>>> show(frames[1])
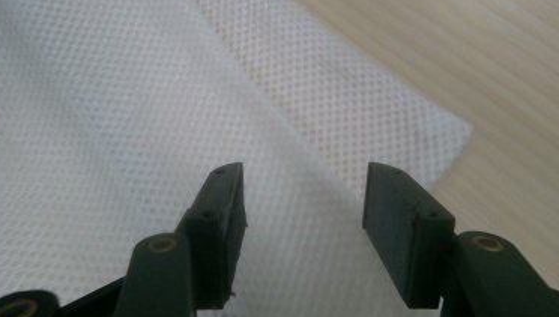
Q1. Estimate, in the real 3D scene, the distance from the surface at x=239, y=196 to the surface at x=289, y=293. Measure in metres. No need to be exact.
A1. 0.05 meters

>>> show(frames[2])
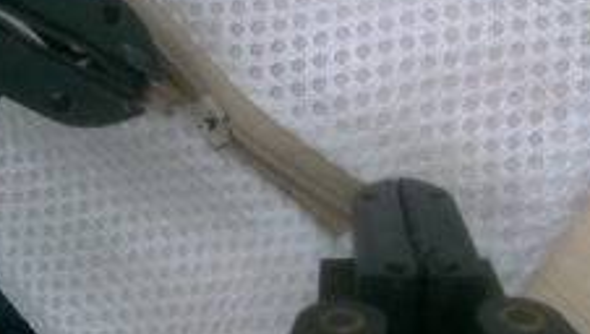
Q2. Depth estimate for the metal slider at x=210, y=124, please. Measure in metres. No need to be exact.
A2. 0.11 meters

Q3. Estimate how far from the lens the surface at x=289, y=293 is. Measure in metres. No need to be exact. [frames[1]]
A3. 0.12 meters

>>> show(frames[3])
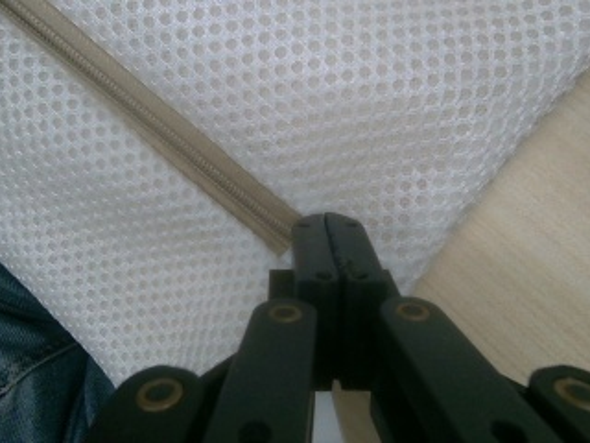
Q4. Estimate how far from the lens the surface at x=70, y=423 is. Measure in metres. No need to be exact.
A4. 0.20 meters

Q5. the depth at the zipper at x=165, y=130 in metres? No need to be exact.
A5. 0.12 meters

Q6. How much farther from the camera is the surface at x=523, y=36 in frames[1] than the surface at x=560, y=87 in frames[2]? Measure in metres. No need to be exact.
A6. 0.07 meters

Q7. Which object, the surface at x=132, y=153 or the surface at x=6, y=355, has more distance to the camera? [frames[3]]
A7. the surface at x=6, y=355

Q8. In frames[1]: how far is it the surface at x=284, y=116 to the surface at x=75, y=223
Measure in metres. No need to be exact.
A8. 0.11 meters

